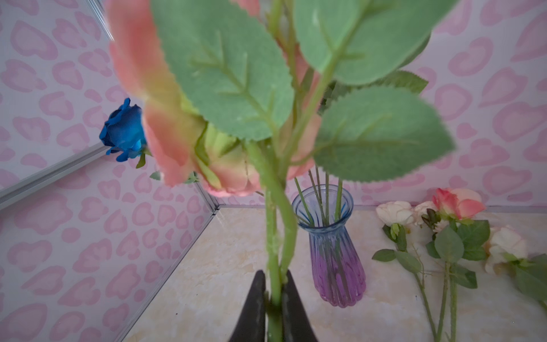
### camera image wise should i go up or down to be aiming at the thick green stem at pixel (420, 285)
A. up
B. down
B

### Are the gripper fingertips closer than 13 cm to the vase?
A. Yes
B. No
B

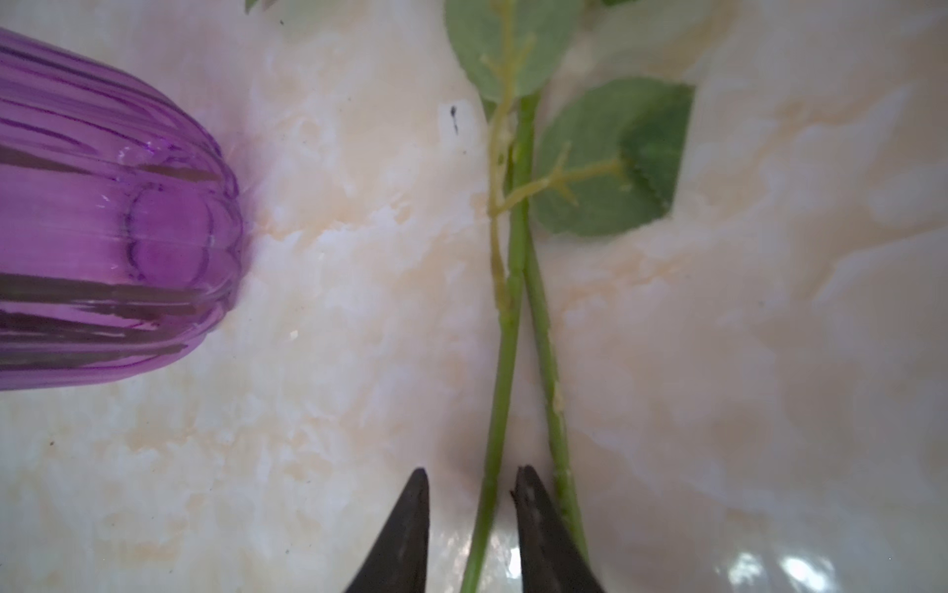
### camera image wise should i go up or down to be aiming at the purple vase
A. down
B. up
B

